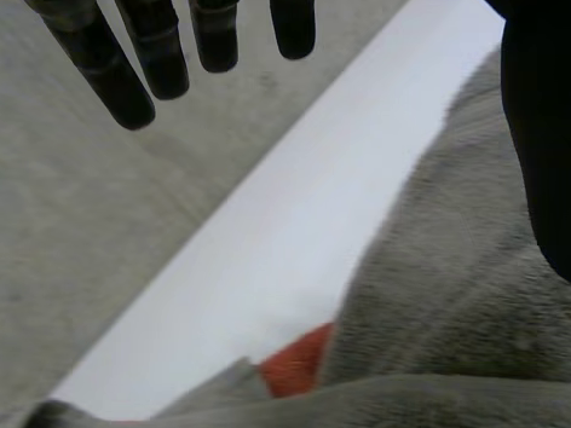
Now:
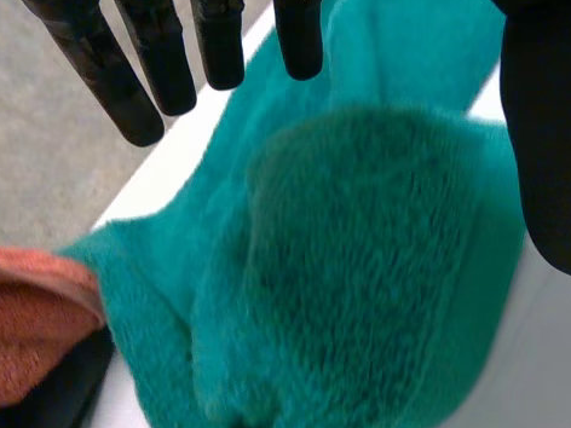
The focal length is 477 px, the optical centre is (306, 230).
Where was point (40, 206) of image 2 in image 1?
[65, 301]
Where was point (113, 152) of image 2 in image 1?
[142, 251]
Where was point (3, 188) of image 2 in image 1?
[32, 282]
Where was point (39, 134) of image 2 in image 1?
[75, 231]
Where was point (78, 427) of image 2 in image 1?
out of view
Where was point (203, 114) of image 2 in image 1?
[238, 220]
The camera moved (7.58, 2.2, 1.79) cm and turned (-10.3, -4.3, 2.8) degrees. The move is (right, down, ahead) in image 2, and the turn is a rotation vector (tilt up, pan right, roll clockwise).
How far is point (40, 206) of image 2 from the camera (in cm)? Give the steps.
In image 1: (65, 301)
Lens distortion: small
Corrected for the turn = (65, 301) rotated by (10.3, 4.3, -2.8) degrees = (113, 224)
Parallax in x = 113 - 40 = 73 px
Pixels from centre = 113 - 306 = -193 px
Depth = (focal length * move right - pixels from centre * move ahead) / parallax = (477 * 7.58 - (-193) * 1.79) / 73 = (3615.66 - (-345.47)) / 73 = 3961.13 / 73 = 54.3 cm
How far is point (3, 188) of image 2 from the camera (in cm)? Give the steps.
In image 1: (32, 282)
Lens distortion: small
Corrected for the turn = (32, 282) rotated by (10.3, 4.3, -2.8) degrees = (80, 208)
Parallax in x = 80 - 3 = 77 px
Pixels from centre = 80 - 306 = -226 px
Depth = (focal length * move right - pixels from centre * move ahead) / parallax = (477 * 7.58 - (-226) * 1.79) / 77 = (3615.66 - (-404.54)) / 77 = 4020.2 / 77 = 52.2 cm
